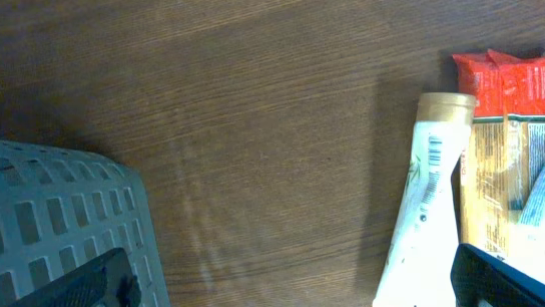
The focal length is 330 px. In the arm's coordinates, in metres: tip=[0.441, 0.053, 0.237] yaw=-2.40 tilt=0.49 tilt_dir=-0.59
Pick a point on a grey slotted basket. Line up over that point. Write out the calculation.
Grey slotted basket: at (59, 200)
Spot straight below the gripper: (322, 187)
Gap right in the picture ≈ -0.173 m
Gap up in the picture ≈ 0.000 m
Picture right, in the arm's axes = (cos(yaw), sin(yaw)) = (cos(-2.40), sin(-2.40)) = (-0.737, -0.675)
Picture up, in the arm's axes = (-sin(yaw), cos(yaw)) = (0.675, -0.737)
Move = gap right × picture right + gap up × picture up = -0.173 × (-0.737, -0.675) + 0.000 × (0.675, -0.737) = (0.128, 0.117) m
New position = tip + move = (0.441, 0.053) + (0.128, 0.117) = (0.569, 0.170) m
Length of the move = √(0.128² + 0.117²) = 0.173 m
Lined up before the move (within 0.02 m)? 0.173 ≥ 0.02, so no
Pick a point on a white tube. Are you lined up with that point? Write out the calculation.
White tube: at (416, 294)
Spot straight below the gripper: (322, 187)
Gap right in the picture ≈ 0.092 m
Gap up in the picture ≈ -0.098 m
Picture right, in the arm's axes = (cos(yaw), sin(yaw)) = (cos(-2.40), sin(-2.40)) = (-0.737, -0.675)
Picture up, in the arm's axes = (-sin(yaw), cos(yaw)) = (0.675, -0.737)
Move = gap right × picture right + gap up × picture up = 0.092 × (-0.737, -0.675) + (-0.098) × (0.675, -0.737) = (-0.134, 0.010) m
New position = tip + move = (0.441, 0.053) + (-0.134, 0.010) = (0.307, 0.063) m
Length of the move = √((-0.134)² + 0.010²) = 0.134 m
Lined up (within 0.02 m)? 0.134 ≥ 0.02, so no
